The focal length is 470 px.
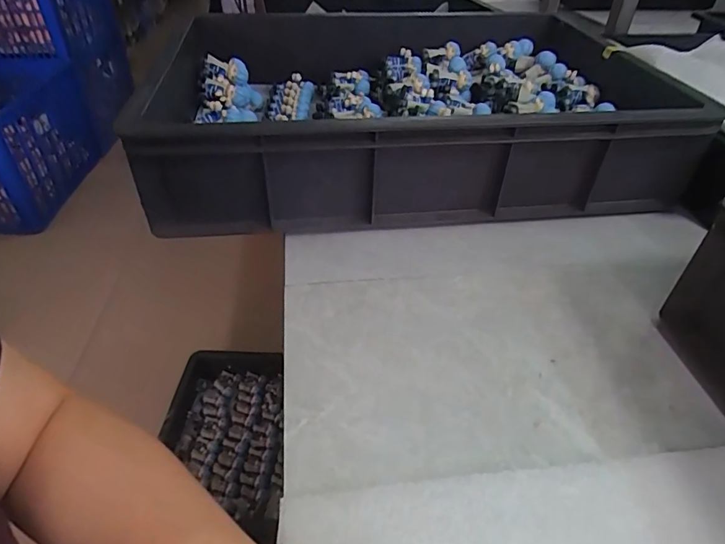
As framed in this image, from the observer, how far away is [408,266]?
18.10 inches

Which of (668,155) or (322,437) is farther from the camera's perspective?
(668,155)

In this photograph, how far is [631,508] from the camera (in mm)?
284

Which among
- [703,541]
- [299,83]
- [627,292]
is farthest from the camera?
[299,83]

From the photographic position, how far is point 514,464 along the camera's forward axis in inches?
11.97

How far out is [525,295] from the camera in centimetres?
43.7

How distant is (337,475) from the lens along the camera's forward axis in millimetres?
300

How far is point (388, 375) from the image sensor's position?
0.361 m

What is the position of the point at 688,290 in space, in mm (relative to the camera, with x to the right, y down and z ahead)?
(265, 15, 381)

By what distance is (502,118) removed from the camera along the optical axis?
43.6cm

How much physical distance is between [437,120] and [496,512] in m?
0.321

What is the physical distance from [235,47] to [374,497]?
856mm

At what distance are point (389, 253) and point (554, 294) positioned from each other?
16.1 centimetres

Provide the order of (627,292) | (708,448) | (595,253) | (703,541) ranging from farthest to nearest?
(595,253), (627,292), (708,448), (703,541)

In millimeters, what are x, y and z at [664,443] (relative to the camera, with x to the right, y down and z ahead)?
(206, 117, 320)

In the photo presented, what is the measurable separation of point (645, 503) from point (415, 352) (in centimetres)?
17.7

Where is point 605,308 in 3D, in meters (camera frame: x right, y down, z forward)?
(0.222, 0.034, 0.429)

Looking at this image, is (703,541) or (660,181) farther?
(660,181)

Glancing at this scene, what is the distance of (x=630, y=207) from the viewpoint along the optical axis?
54.8cm

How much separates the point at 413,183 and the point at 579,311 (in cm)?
19.8

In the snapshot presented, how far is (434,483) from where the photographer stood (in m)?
0.290

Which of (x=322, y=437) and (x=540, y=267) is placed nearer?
(x=322, y=437)

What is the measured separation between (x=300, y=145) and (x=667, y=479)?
373mm
